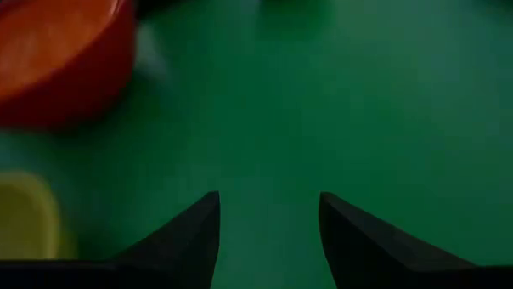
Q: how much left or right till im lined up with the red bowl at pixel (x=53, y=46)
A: Close to 26.2cm to the left.
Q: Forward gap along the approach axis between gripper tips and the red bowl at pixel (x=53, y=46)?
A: 28.9cm or so.
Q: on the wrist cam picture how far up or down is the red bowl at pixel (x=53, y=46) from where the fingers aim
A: Shift 6.3cm up to line up.
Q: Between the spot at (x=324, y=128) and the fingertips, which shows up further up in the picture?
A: In the picture, the spot at (x=324, y=128) appears further up.
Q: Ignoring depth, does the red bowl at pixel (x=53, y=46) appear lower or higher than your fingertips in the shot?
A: In the shot, the red bowl at pixel (x=53, y=46) appears higher than the fingertips.
